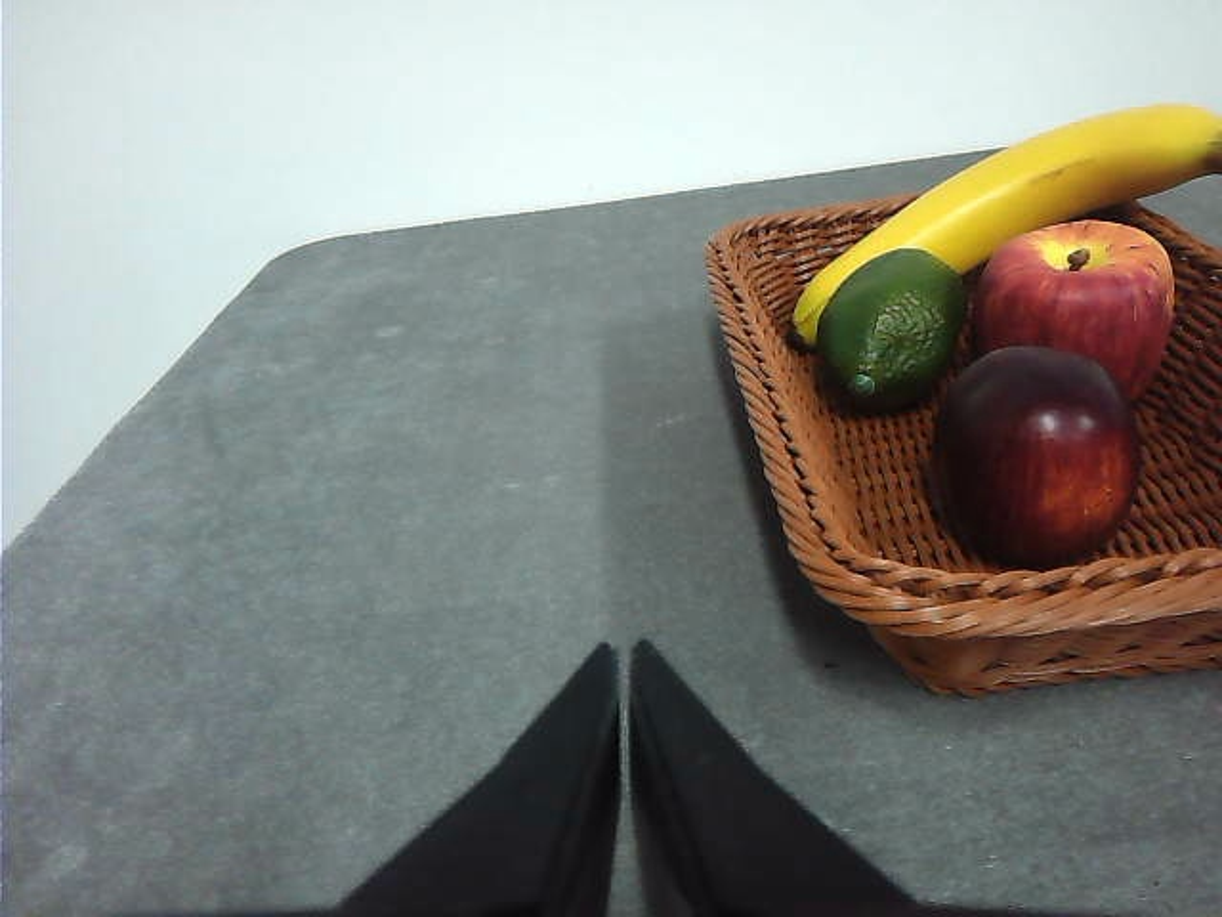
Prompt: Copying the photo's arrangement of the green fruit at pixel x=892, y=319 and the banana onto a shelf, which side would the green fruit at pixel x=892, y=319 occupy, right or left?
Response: Left.

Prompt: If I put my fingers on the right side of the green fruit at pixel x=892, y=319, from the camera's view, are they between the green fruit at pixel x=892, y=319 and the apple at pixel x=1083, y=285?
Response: Yes.

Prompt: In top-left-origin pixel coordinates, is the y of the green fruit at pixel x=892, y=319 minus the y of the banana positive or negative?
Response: Positive.

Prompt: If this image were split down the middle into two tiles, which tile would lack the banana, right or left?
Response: Left.

